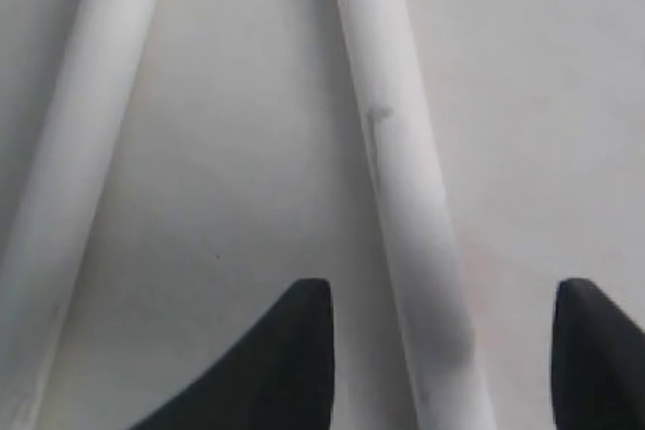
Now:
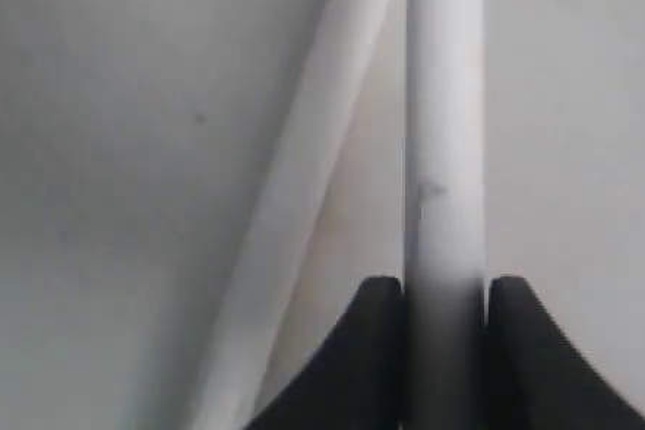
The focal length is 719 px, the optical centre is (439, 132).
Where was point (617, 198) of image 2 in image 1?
[441, 71]
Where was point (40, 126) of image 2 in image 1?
out of view
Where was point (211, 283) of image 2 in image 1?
[17, 206]
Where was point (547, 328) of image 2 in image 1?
on the gripper
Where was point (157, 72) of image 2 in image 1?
out of view
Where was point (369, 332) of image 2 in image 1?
on the gripper
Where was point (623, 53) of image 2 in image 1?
out of view
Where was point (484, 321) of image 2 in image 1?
on the gripper
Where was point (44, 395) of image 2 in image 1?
out of view
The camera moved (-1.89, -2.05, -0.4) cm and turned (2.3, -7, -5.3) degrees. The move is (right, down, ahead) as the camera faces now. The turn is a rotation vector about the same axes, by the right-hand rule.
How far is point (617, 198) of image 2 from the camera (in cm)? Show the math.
Same point in image 1: (441, 71)
Lens distortion: small
Corrected for the turn = (441, 71) rotated by (-2.3, 7, 5.3) degrees = (533, 104)
Disparity in y = 104 - 198 = -94 px
Pixels from centre = 104 - 132 = -28 px
Depth = (focal length · move down - pixels from centre · move ahead) / disparity = (719 · (-2.05) - (-28) · (-0.4)) / (-94) = (-1473.95 - 11.2) / (-94) = -1485.15 / (-94) = 15.8 cm
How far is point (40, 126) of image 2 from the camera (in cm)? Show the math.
Same point in image 1: out of view, so can't triangulate
Depth by eye ≈ 18.4 cm
